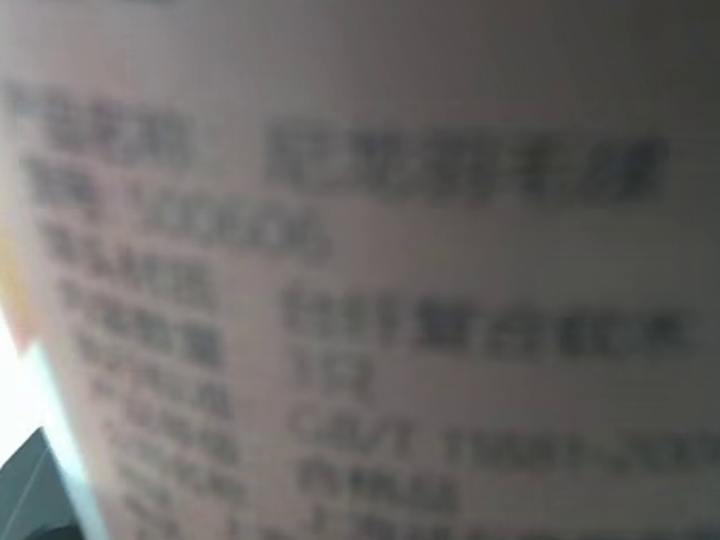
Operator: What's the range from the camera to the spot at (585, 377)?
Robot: Roughly 1.8 in from the viewpoint.
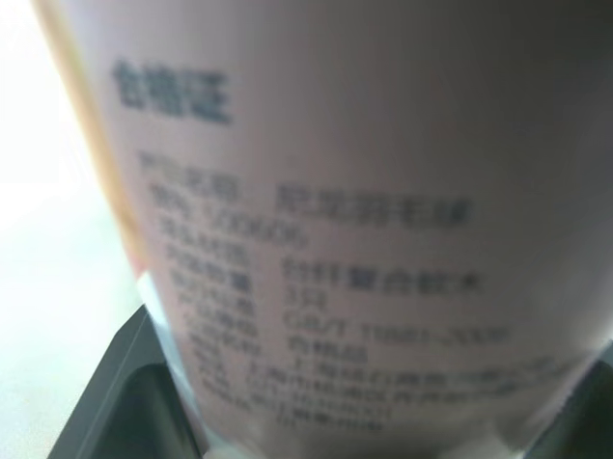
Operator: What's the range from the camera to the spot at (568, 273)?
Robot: Roughly 1.9 in from the viewpoint.
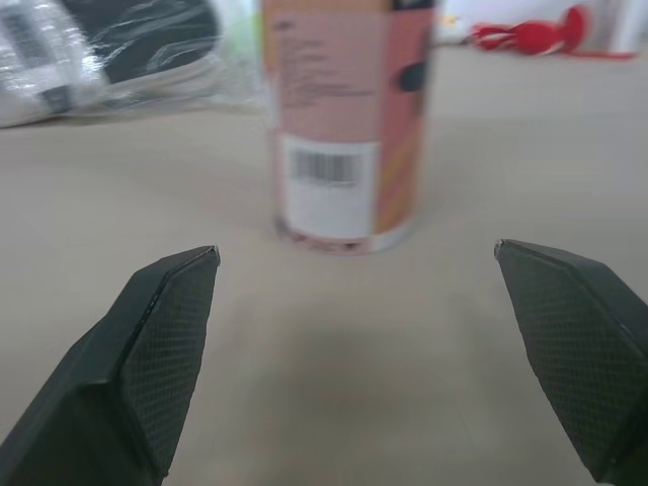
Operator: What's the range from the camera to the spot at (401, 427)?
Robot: Roughly 3.7 in from the viewpoint.
